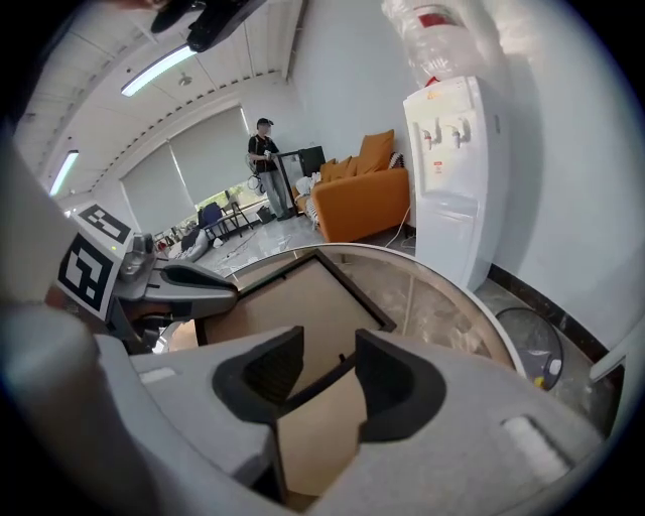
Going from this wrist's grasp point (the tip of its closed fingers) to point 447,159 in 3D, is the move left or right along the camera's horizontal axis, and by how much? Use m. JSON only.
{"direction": "right", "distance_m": 0.427}

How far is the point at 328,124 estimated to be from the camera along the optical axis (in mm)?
1651

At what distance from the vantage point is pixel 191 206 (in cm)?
262.8

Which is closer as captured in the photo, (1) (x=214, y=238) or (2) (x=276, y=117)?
(2) (x=276, y=117)

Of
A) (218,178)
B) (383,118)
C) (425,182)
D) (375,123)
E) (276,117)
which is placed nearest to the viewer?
(425,182)

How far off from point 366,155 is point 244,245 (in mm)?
1976

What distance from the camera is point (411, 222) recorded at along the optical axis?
109.5cm

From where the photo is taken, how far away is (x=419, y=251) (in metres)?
0.682

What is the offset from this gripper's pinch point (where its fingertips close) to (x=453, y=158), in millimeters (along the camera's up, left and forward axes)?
(370, -432, 270)

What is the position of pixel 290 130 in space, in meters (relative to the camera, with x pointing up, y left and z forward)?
(2.343, 0.701, 2.416)

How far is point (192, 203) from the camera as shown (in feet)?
8.561

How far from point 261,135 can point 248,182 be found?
1.140m

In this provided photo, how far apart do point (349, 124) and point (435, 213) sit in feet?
4.544

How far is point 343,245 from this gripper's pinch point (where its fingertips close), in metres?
0.259

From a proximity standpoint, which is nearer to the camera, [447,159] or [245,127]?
[447,159]

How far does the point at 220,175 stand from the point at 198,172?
0.523 m

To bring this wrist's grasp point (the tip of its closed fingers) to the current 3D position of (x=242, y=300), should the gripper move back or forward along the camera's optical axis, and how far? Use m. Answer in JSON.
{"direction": "forward", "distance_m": 0.075}

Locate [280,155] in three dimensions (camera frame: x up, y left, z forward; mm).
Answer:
(1470, 707, 2028)

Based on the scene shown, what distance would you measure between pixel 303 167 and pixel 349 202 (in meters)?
1.862

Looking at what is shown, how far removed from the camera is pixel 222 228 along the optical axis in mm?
2729

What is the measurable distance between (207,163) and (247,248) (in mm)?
2282

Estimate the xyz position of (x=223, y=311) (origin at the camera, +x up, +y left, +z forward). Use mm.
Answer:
(-71, 123, 152)

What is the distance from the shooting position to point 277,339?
0.266 ft

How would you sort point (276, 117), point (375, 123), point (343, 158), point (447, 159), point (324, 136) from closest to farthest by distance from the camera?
point (447, 159), point (375, 123), point (343, 158), point (324, 136), point (276, 117)

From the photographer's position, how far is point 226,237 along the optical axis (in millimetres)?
2855

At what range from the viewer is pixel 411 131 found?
0.447 m
